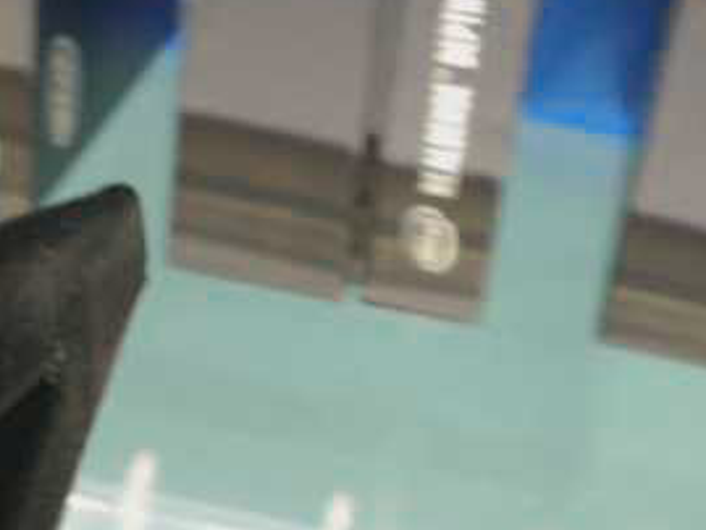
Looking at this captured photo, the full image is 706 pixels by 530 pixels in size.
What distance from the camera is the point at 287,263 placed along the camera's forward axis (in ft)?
0.93

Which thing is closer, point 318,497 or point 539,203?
point 318,497

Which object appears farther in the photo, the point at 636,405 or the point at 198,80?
the point at 636,405

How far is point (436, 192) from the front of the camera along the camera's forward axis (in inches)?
10.66

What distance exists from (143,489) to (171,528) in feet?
0.04

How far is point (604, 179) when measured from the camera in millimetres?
361

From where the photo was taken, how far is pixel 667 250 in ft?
0.88

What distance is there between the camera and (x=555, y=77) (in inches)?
13.93

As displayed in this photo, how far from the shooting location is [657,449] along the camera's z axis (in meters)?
0.31

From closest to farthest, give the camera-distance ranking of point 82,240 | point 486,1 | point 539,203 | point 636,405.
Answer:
point 82,240, point 486,1, point 636,405, point 539,203

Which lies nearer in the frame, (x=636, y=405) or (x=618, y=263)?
(x=618, y=263)

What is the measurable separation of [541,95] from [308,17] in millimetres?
108

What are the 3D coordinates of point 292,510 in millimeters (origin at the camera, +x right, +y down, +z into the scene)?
(-9, 38, 269)

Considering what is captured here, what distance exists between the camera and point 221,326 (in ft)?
1.23

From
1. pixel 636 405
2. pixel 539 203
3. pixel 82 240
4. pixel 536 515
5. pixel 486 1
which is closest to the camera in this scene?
pixel 82 240

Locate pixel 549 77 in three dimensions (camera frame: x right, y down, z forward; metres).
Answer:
(0.041, -0.039, 0.354)

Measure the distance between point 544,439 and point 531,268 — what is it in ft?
0.18

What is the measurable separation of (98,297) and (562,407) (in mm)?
192

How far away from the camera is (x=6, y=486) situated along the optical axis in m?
0.13

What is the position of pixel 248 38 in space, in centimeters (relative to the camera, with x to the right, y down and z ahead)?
(-1.6, -3.5, 26.4)

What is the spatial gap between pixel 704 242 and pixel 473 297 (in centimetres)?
3.9

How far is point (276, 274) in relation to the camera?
0.934ft

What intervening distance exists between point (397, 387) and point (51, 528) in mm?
205
